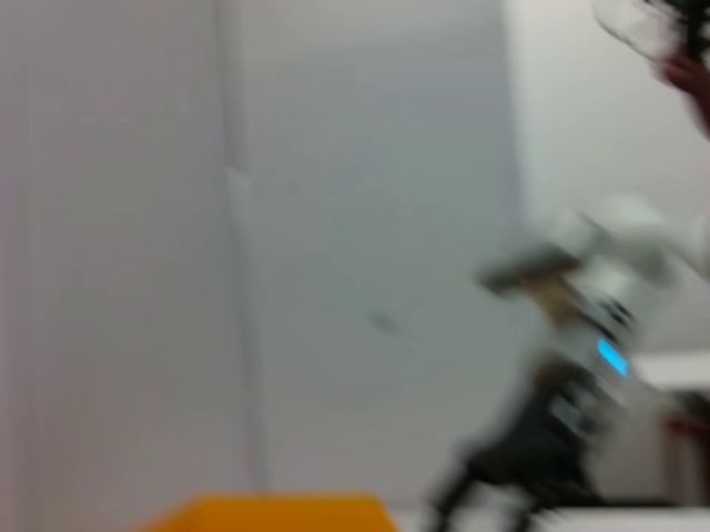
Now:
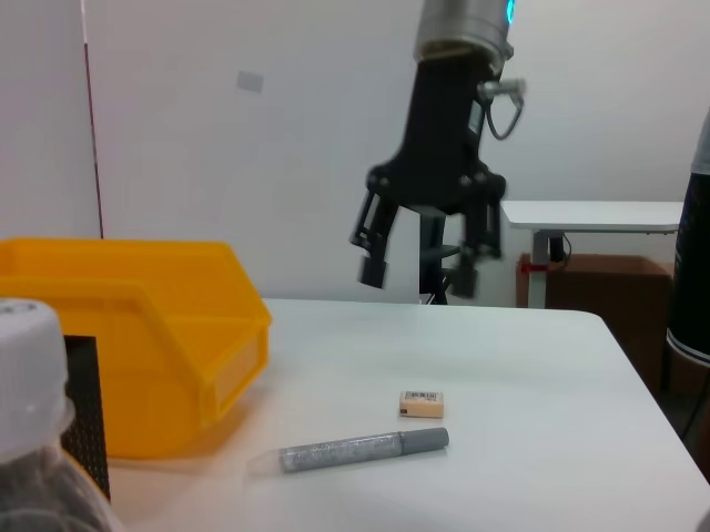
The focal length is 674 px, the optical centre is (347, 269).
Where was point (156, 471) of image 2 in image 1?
out of view
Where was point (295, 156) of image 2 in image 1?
[451, 390]
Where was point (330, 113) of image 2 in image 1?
[478, 351]
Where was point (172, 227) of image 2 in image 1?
[347, 461]
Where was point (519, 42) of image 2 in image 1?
[652, 208]
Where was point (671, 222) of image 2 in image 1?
out of view
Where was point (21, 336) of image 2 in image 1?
out of view
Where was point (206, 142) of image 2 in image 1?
[372, 383]
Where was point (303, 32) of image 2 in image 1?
[447, 286]
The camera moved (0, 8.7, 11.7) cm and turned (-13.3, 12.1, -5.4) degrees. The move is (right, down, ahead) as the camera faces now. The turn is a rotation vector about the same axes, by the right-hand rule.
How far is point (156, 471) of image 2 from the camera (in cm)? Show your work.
Same point in image 1: out of view, so can't triangulate
Depth ≈ 41.8 cm
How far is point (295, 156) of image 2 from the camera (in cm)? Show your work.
Same point in image 1: (451, 390)
Lens distortion: small
With the camera's turn undone = (451, 390) rotated by (13.3, -12.1, 5.4) degrees = (303, 234)
Parallax in y = 234 - 156 = 78 px
Pixels from centre = 234 - 269 = -35 px
Depth = (focal length · move down - pixels from centre · move ahead) / parallax = (674 · 8.7 - (-35) · 11.7) / 78 = (5863.8 - (-409.5)) / 78 = 6273.3 / 78 = 80.4 cm
